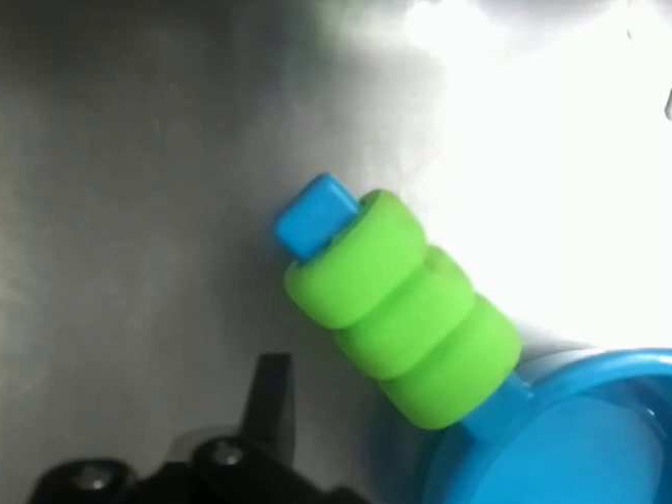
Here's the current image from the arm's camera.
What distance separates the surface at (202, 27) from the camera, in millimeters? Somewhere near 206 millimeters.
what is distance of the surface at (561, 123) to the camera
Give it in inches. Estimated at 8.7 inches.
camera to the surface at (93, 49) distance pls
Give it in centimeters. I'd say 20.3 centimeters.
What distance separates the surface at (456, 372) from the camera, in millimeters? Somewhere near 172 millimeters.
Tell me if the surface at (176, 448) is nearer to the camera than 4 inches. No.
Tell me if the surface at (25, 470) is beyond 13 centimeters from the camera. Yes.
